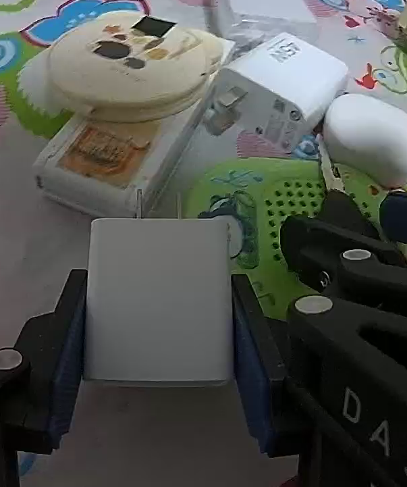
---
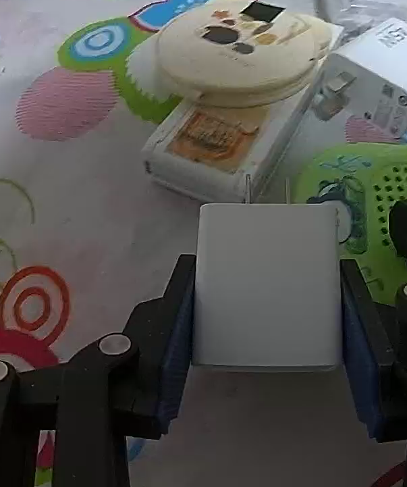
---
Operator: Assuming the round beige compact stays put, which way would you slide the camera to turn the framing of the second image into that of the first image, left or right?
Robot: right
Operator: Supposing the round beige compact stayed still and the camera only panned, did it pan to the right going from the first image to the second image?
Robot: no
